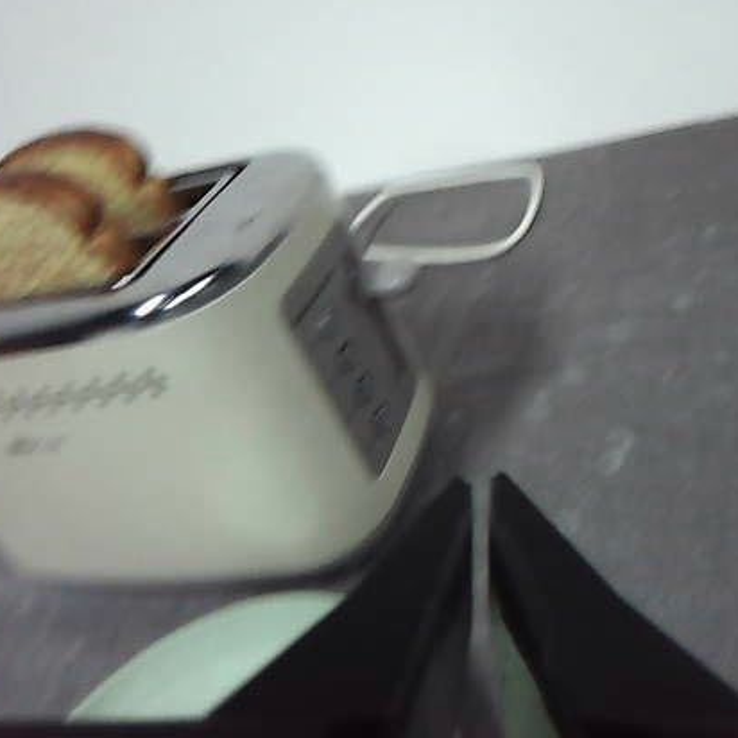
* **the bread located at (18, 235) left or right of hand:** Left
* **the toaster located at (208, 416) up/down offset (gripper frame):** Down 9.3 cm
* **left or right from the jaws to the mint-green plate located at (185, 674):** Left
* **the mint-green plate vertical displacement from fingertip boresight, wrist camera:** Down 21.7 cm
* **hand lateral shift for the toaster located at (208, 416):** Left 11.2 cm
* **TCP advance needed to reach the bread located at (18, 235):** 23.0 cm
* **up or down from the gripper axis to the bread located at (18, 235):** Down
